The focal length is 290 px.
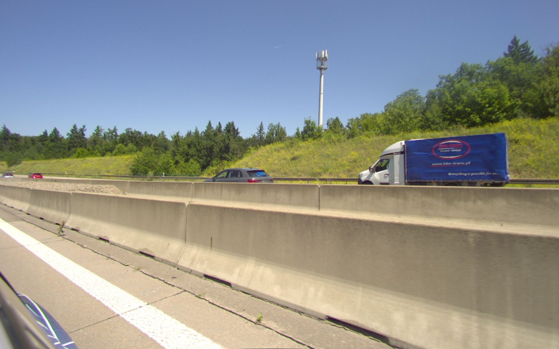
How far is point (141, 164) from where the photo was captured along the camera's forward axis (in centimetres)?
6515

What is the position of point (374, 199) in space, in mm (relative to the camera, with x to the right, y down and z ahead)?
(2345, 607, 6853)

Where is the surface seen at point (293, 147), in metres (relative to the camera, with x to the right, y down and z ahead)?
(2.50, -3.54, 41.01)

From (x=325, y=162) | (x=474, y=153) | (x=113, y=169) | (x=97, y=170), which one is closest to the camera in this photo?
(x=474, y=153)

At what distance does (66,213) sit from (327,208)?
7725 millimetres

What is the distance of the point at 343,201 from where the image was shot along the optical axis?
7.23 m

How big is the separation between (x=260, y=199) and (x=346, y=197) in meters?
2.98

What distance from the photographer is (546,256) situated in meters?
1.94

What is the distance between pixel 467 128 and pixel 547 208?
29.5m

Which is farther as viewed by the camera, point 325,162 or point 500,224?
point 325,162

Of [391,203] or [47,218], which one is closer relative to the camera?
[391,203]

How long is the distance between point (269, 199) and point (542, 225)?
613cm

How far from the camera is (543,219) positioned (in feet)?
16.1

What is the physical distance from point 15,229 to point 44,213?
4.74 feet

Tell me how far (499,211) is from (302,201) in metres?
4.34

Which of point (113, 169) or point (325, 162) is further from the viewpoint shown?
point (113, 169)

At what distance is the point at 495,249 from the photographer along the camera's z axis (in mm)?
2114

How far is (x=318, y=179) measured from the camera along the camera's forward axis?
11.6 m

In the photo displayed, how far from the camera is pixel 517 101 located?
27.2 metres

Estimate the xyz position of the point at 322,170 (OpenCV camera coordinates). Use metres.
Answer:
(5.22, -0.29, 32.27)

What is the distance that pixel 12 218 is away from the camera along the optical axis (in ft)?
35.5

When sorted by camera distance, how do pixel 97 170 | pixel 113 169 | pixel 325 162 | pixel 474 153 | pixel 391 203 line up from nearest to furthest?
pixel 391 203 → pixel 474 153 → pixel 325 162 → pixel 113 169 → pixel 97 170

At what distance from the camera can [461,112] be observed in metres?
29.5
